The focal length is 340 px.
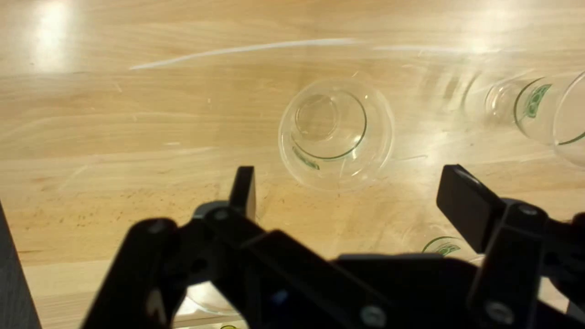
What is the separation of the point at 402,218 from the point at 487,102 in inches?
6.32

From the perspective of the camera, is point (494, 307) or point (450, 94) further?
point (450, 94)

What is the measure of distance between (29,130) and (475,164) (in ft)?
1.605

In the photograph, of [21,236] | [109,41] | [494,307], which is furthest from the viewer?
[21,236]

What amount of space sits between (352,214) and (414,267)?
311mm

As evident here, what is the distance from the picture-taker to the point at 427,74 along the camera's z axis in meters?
0.359

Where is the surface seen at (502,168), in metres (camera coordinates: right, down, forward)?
(0.244, 0.003, 0.392)

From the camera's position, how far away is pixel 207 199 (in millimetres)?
380

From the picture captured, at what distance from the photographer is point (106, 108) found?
0.350 meters

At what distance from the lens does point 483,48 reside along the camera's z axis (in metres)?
0.356

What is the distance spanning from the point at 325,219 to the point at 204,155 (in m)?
0.157

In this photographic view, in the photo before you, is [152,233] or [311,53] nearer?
[152,233]

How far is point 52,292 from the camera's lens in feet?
1.303

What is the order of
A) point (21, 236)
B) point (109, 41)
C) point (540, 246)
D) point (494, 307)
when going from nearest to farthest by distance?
1. point (494, 307)
2. point (540, 246)
3. point (109, 41)
4. point (21, 236)

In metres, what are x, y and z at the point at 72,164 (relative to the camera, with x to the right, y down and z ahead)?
(-0.238, -0.002, 0.362)

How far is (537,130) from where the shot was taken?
1.078ft

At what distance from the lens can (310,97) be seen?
35.8 cm

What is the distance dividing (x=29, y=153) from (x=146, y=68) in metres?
0.158

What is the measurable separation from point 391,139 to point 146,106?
267 mm

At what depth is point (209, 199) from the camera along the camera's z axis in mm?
380

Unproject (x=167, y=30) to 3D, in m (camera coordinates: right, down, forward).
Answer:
(-0.126, -0.135, 0.336)

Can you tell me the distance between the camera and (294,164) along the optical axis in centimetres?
37.5
